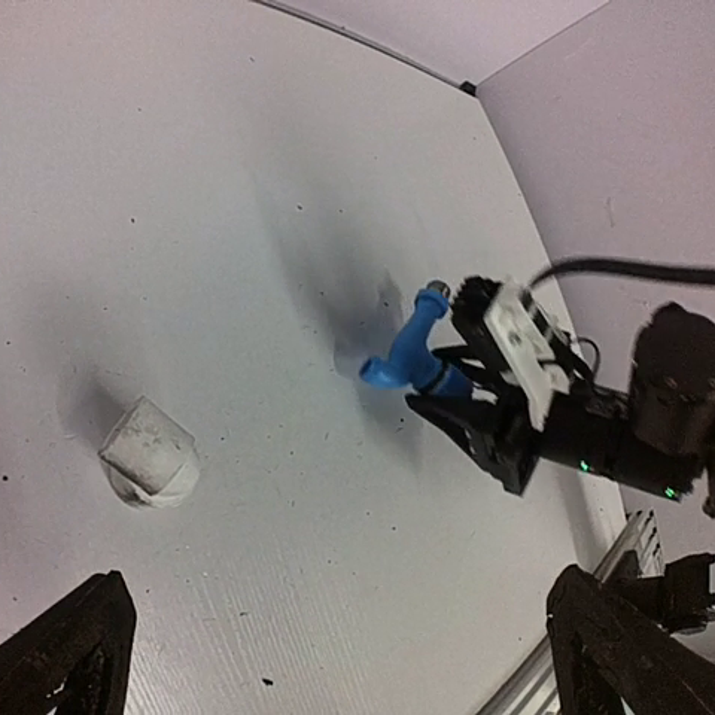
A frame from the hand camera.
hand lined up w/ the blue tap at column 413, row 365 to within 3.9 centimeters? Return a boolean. false
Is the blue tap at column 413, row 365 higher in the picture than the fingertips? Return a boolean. true
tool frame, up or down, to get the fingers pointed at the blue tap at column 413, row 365 down
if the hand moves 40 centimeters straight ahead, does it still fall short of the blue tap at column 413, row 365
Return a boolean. false
